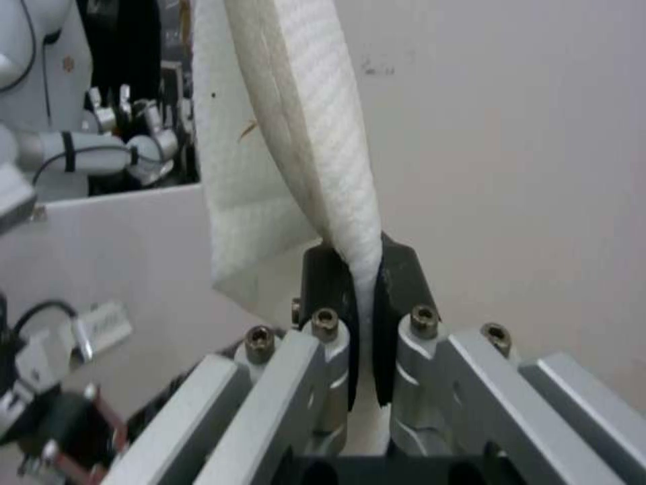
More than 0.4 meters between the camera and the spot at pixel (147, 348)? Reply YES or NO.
YES.
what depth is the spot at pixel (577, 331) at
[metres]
0.838 meters.
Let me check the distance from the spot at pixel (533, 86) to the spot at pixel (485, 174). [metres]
0.198 meters.
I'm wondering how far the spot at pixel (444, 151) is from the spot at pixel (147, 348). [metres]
0.911 meters.
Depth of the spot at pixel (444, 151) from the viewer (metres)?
1.022 meters.
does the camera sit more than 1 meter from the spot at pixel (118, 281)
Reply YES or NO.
NO.
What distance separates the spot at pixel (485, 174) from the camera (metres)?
0.945 meters.
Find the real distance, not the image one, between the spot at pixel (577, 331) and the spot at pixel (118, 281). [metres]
1.090 meters.
